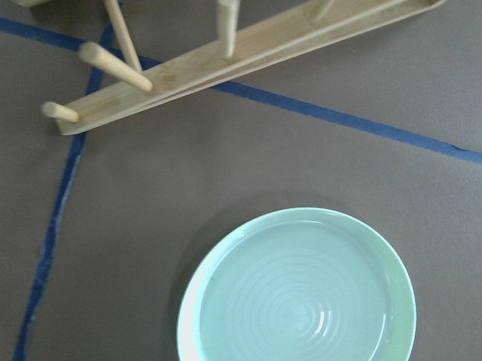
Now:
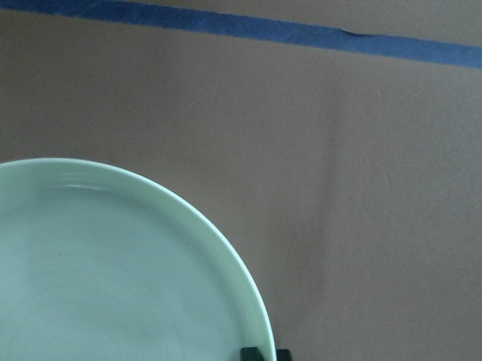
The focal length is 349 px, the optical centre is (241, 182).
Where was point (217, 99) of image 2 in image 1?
[401, 179]
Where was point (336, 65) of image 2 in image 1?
[459, 168]
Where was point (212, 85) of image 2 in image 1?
[400, 171]
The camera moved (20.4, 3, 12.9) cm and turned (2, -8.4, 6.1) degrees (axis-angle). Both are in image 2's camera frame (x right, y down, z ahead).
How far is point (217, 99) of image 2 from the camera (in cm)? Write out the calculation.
Match in image 1: (401, 179)
Lens distortion: small
With the camera's turn undone = (401, 179) rotated by (-2, 8.4, -6.1) degrees = (467, 170)
Parallax in x = 467 - 217 = 250 px
Pixels from centre = 467 - 241 = 226 px
Depth = (focal length · move right - pixels from centre · move ahead) / parallax = (349 · 20.4 - 226 · 12.9) / 250 = (7119.6 - 2915.4) / 250 = 4204.2 / 250 = 16.8 cm
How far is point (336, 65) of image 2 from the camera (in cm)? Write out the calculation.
Match in image 1: (459, 168)
Lens distortion: small
With the camera's turn undone = (459, 168) rotated by (-2, 8.4, -6.1) degrees = (535, 151)
Parallax in x = 535 - 336 = 199 px
Pixels from centre = 535 - 241 = 294 px
Depth = (focal length · move right - pixels from centre · move ahead) / parallax = (349 · 20.4 - 294 · 12.9) / 199 = (7119.6 - 3792.6) / 199 = 3327 / 199 = 16.7 cm
